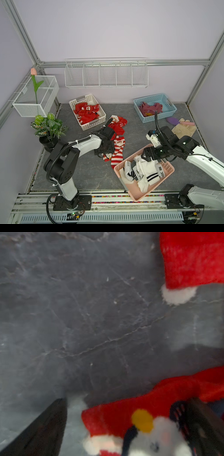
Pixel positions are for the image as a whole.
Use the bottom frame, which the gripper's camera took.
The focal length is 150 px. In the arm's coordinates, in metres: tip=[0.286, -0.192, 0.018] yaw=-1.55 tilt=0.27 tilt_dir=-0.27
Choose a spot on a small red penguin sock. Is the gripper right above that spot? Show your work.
Small red penguin sock: at (141, 421)
Spot straight below the gripper: (123, 407)
Offset right in the image ≈ 0.009 m
Offset up in the image ≈ 0.001 m
Image right, in the arm's axes = (cos(yaw), sin(yaw)) = (cos(-1.55), sin(-1.55)) = (0.021, -1.000)
Image up, in the arm's axes = (-sin(yaw), cos(yaw)) = (1.000, 0.021)
Move = offset right × image right + offset up × image up = 0.009 × (0.021, -1.000) + 0.001 × (1.000, 0.021) = (0.001, -0.009) m
Goal = tip + move = (0.286, -0.192) + (0.001, -0.009) = (0.287, -0.201) m
Length of the move = √(0.001² + (-0.009)²) = 0.009 m
Lined up (within 0.02 m)? 0.009 < 0.02, so yes
